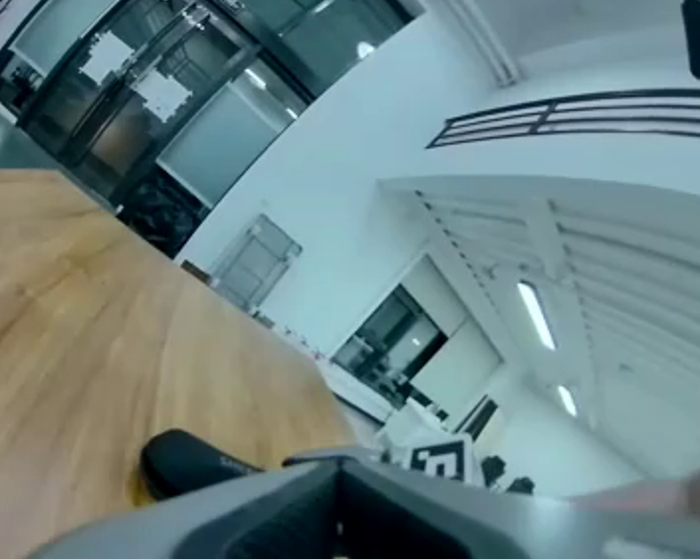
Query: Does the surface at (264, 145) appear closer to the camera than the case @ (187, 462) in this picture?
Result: no
